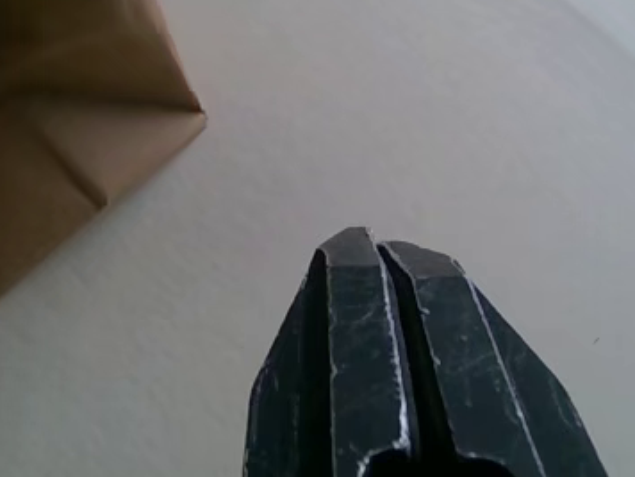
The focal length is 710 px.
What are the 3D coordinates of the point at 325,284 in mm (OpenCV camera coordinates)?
(1, 5, 75)

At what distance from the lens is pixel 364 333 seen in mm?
70

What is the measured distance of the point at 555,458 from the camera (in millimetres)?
62

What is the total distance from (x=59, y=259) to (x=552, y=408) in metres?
0.12

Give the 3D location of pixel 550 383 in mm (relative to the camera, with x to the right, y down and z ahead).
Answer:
(23, 14, 69)

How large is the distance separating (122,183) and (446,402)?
12.1 cm

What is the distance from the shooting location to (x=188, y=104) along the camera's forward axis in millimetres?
171

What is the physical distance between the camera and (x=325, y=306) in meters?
0.07

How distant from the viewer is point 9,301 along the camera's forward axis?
0.15 meters

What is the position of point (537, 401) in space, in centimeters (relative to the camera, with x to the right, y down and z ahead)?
(2.1, 1.5, 6.7)

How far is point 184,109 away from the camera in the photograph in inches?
6.81

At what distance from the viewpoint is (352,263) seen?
0.08 m

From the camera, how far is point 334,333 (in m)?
0.07

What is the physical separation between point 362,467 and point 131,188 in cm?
12.1

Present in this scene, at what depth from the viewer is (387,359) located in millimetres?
67
